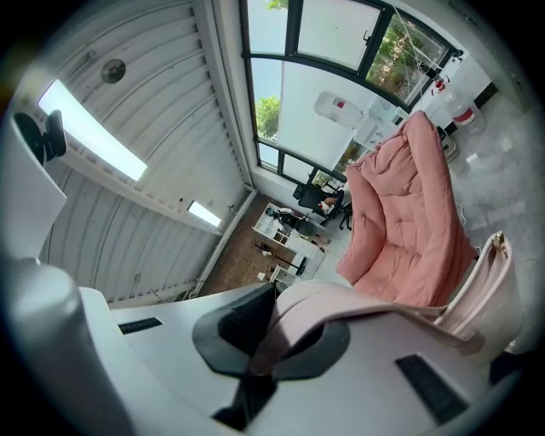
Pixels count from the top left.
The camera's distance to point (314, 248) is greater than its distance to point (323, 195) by 4 ft.
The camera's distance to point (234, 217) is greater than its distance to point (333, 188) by 7 ft.
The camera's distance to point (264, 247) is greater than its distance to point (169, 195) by 9 ft.
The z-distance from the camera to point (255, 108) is 8 ft.
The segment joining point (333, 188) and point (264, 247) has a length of 10 ft.
